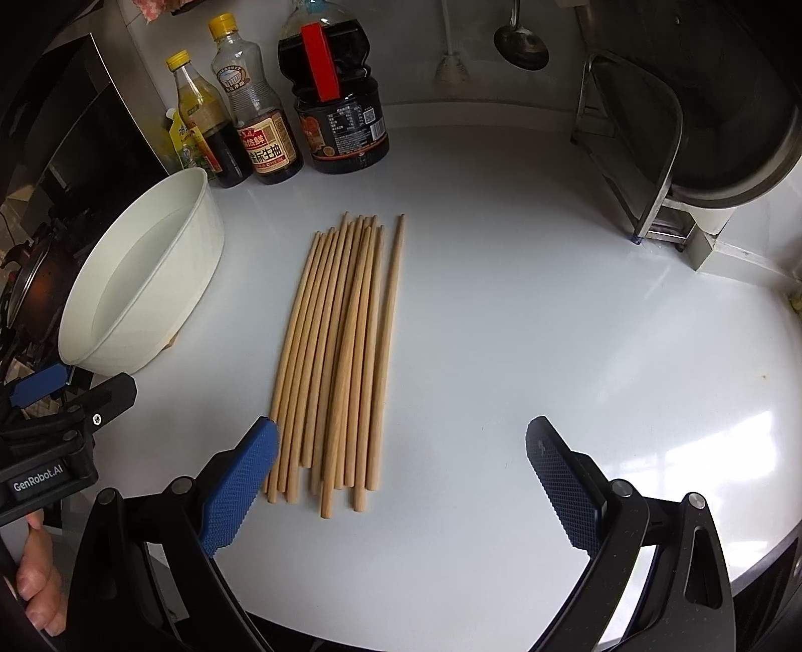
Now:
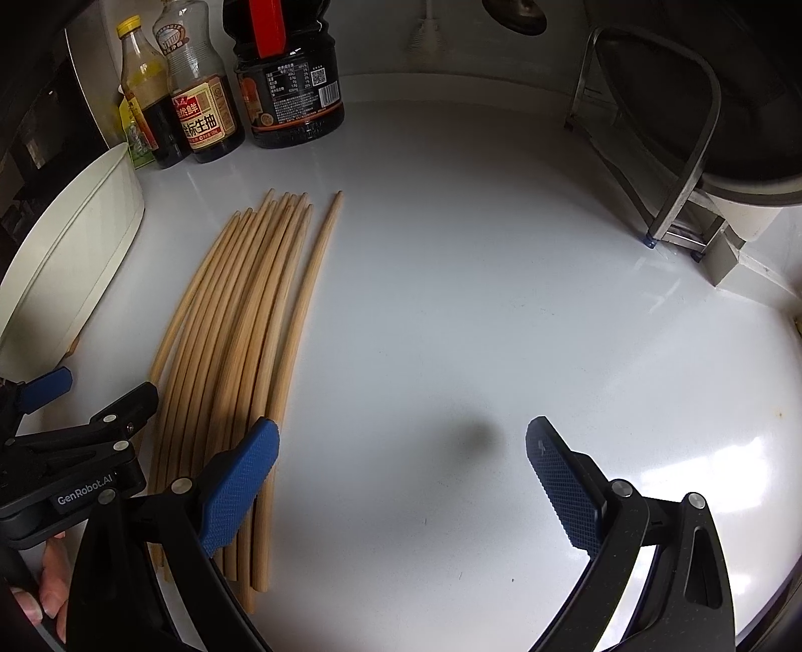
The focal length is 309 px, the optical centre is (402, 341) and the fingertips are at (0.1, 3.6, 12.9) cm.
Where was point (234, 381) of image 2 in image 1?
[346, 378]
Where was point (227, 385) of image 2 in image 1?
[341, 381]
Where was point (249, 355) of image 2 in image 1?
[355, 355]
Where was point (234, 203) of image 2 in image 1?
[313, 224]
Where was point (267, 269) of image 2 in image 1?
[360, 281]
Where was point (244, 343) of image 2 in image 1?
[351, 345]
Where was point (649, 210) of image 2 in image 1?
[634, 214]
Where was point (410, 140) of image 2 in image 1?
[447, 166]
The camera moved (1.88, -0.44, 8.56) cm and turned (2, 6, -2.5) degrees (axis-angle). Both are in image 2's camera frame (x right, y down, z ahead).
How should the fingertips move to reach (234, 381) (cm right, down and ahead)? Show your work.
Match in image 1: (346, 378)
Lens distortion: too large to triangulate
Depth ≈ 13.0 cm
Right of the camera ≈ -8.0 cm
Down from the camera ≈ 1.9 cm
Offset = (right, down, depth) − fingertips = (-8.0, 1.9, 13.0) − (0.1, 3.6, 12.9) = (-8.1, -1.7, 0.1) cm
If I closed now, would that point be between the fingertips? no
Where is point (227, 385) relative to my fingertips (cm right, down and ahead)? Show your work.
Match in image 1: (341, 381)
Lens distortion: too large to triangulate
Depth ≈ 12.5 cm
Right of the camera ≈ -8.1 cm
Down from the camera ≈ 2.0 cm
Offset = (right, down, depth) − fingertips = (-8.1, 2.0, 12.5) − (0.1, 3.6, 12.9) = (-8.2, -1.6, -0.4) cm
If I closed now, would that point be between the fingertips? no
